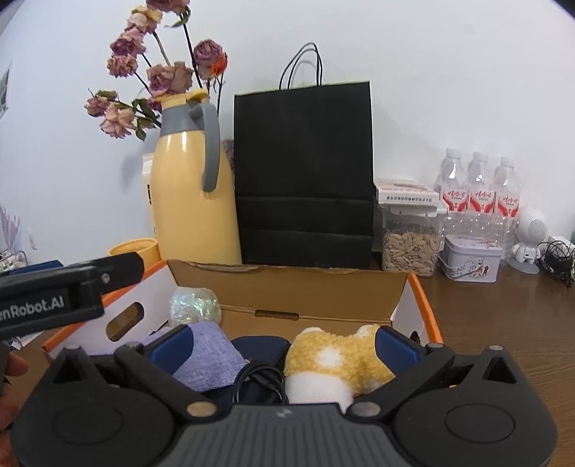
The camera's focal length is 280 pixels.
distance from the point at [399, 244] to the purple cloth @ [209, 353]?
about 35.2 cm

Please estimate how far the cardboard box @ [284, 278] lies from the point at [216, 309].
about 9.0 cm

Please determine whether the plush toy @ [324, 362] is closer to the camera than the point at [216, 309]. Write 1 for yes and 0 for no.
1

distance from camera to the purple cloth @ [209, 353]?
about 21.7 cm

